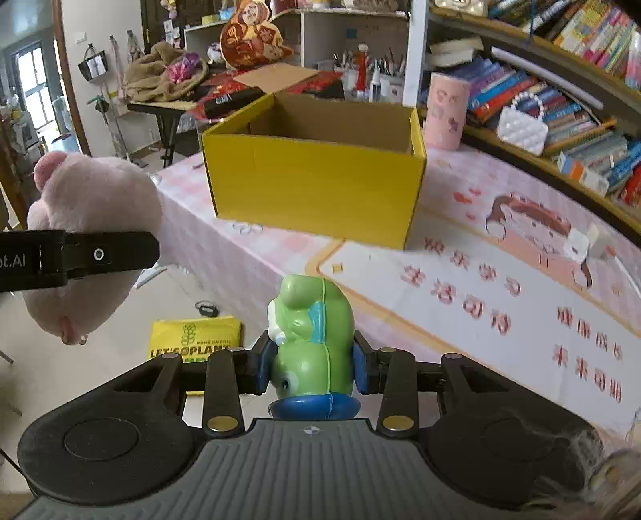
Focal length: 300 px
Tell me whether pixel 405,225 is closer to the camera than pixel 226,218.
Answer:
yes
Let me check the distance from pixel 400,347 to pixel 214,361.
Answer:
about 20.5cm
Could you figure out which of pixel 540,224 and pixel 447,45 is farther away?
Answer:
pixel 447,45
Pixel 284,291 is less than 20cm from camera, true?
Answer:
yes
